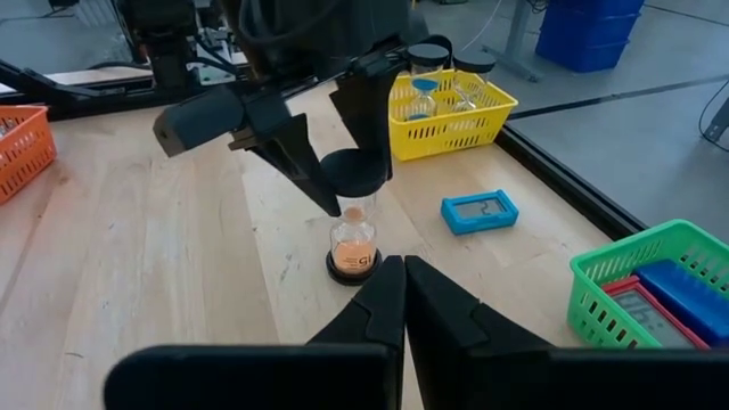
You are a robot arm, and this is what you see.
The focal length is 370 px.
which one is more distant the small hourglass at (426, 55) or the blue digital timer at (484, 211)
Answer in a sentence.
Comparing the small hourglass at (426, 55) with the blue digital timer at (484, 211), the object at greater depth is the small hourglass.
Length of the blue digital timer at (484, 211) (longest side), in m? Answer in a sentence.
The span of the blue digital timer at (484, 211) along its longest direction is 0.067 meters.
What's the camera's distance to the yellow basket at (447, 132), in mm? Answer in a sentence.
The range from the camera to the yellow basket at (447, 132) is 408 millimeters.
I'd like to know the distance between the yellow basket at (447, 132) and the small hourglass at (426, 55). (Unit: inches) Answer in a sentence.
The segment joining the yellow basket at (447, 132) and the small hourglass at (426, 55) has a length of 3.4 inches.
